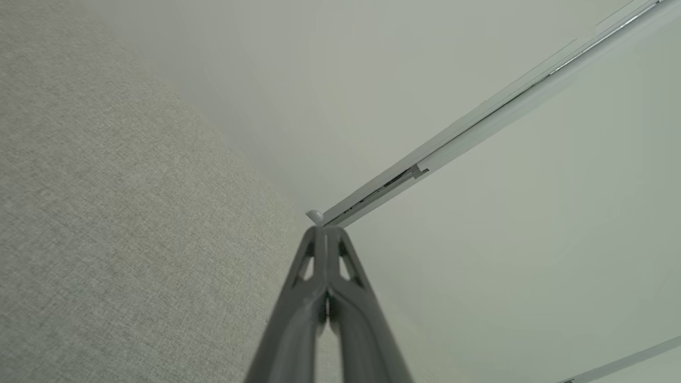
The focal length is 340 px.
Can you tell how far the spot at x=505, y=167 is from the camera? 75.8 cm
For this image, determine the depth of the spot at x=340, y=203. 80.4 cm
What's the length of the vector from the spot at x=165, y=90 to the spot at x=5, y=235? 24.0 cm
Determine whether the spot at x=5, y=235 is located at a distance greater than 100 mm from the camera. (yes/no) Yes
